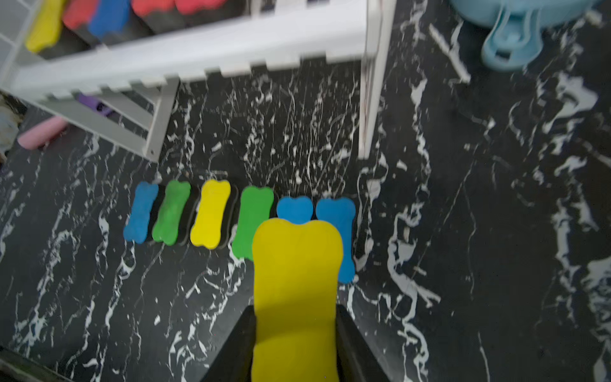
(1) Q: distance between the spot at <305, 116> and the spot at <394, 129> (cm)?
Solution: 10.2cm
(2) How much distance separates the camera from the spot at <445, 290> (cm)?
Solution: 18.2cm
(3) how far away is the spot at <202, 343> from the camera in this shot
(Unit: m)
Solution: 0.228m
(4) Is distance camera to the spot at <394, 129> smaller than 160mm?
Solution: no
